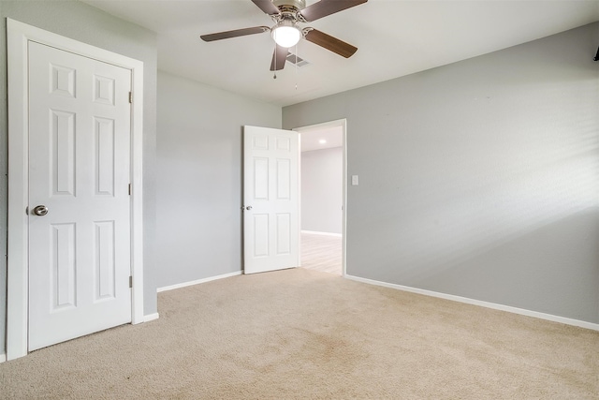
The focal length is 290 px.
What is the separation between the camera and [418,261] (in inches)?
129

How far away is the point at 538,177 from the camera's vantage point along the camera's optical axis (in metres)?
2.61

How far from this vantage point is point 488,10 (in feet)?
7.21

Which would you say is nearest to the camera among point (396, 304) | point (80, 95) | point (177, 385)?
point (177, 385)

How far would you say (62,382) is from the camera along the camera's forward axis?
1650 millimetres

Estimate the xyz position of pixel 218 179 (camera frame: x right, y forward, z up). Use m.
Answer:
(-1.06, 3.86, 0.27)

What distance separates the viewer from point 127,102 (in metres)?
2.38

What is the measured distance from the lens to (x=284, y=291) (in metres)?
3.31

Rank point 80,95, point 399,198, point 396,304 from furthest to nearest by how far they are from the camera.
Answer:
point 399,198
point 396,304
point 80,95

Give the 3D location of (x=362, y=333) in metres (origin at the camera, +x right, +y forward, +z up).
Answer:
(0.49, 2.29, -1.03)

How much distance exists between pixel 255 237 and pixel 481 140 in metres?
2.90

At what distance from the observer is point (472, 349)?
2.04 m

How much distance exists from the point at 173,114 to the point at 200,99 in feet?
1.40

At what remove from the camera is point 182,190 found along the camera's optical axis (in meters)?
3.50

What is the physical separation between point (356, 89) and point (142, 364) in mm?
3595

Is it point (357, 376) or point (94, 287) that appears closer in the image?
point (357, 376)

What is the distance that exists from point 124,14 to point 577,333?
4309 mm

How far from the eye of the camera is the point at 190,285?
3.53m

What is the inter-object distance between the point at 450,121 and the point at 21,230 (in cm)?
374

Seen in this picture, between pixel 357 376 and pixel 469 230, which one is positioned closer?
pixel 357 376

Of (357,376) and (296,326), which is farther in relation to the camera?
(296,326)

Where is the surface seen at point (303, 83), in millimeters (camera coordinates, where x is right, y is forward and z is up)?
(52, 3645, 1441)

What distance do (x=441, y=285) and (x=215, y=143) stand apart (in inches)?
124
